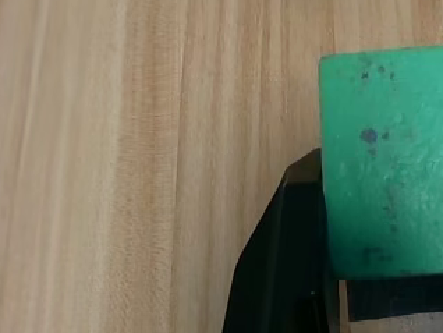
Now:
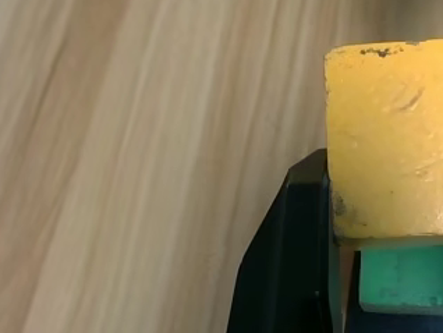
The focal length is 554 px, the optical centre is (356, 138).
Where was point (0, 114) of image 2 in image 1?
out of view
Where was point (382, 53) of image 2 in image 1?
moved
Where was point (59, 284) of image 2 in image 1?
out of view
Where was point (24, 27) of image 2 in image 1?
out of view
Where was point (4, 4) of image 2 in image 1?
out of view
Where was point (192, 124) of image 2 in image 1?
[109, 93]
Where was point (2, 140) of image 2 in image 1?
out of view
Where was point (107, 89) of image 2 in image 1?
out of view
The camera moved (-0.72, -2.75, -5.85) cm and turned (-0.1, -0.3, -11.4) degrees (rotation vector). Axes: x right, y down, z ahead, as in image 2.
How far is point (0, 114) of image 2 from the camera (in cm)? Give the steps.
Match in image 1: out of view, so can't triangulate
Depth ~ 26.2 cm
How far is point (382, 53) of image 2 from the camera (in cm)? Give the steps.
Match in image 1: it moved, so can't triangulate
Depth ~ 11.6 cm
